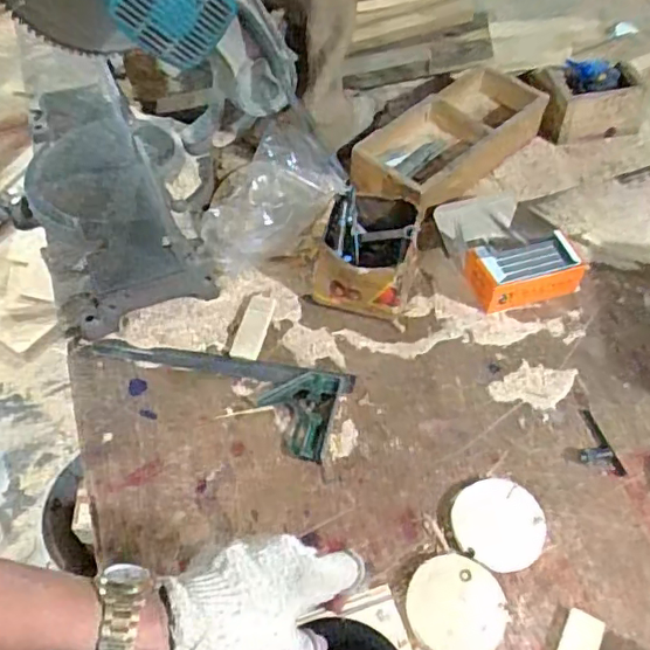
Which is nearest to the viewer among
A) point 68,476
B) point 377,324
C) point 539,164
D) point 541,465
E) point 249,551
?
point 249,551

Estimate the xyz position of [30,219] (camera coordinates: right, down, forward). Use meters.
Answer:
(-0.372, -0.134, 0.829)

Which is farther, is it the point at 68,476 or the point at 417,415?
the point at 68,476

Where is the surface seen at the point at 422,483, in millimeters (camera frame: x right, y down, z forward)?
(93, 150, 621)

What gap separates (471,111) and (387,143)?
14.9cm

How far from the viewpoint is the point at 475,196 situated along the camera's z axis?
0.821 m

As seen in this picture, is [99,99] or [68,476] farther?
[68,476]

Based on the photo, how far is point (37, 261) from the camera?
1.663 m

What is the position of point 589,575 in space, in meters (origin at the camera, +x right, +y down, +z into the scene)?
(0.227, 0.215, 0.561)

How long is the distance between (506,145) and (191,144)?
16.07 inches

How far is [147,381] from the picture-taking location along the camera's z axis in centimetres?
70.2

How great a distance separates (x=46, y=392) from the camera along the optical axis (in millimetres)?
1528

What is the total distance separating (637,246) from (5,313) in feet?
4.781

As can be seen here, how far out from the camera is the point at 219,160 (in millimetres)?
877

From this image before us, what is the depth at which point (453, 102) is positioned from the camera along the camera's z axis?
87.5 centimetres

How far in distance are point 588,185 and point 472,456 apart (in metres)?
0.431

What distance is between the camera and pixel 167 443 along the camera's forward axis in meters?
0.658

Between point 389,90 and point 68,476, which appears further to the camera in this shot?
point 68,476

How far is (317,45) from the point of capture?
731mm

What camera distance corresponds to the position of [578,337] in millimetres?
713

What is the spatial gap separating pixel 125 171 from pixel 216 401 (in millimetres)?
342

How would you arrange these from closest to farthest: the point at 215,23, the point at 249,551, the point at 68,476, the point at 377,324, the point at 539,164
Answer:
the point at 249,551 < the point at 215,23 < the point at 377,324 < the point at 539,164 < the point at 68,476

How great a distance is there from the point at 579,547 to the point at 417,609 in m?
0.156
